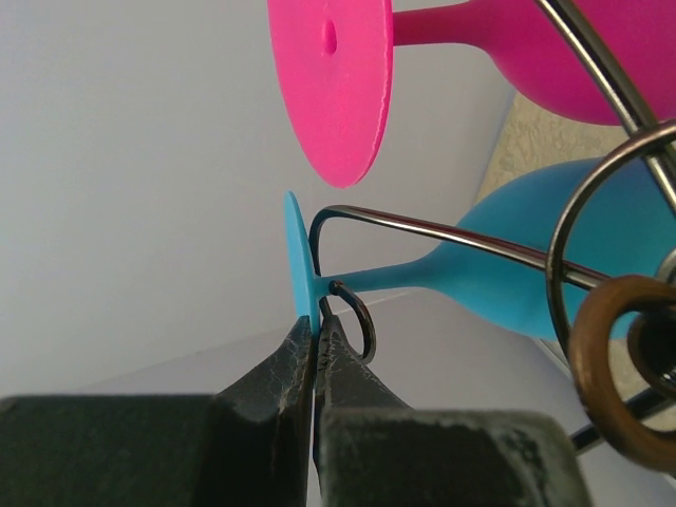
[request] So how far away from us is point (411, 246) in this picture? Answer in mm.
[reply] 569
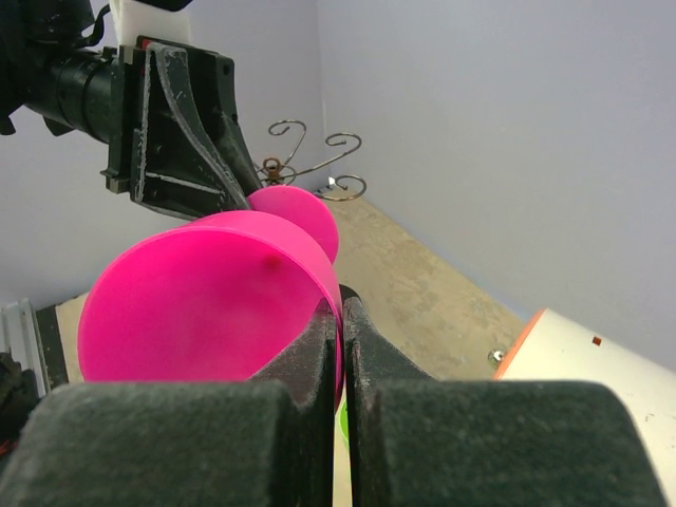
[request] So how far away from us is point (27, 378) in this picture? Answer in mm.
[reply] 680
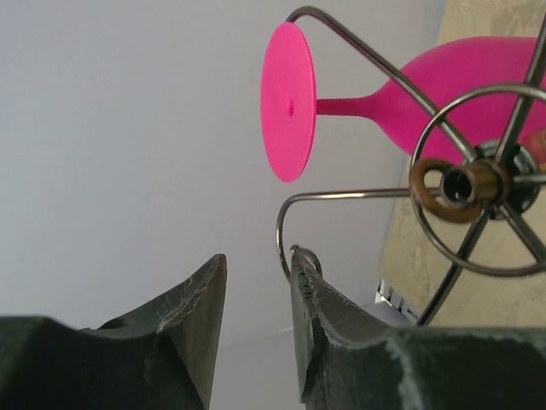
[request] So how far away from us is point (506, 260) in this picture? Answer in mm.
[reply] 410
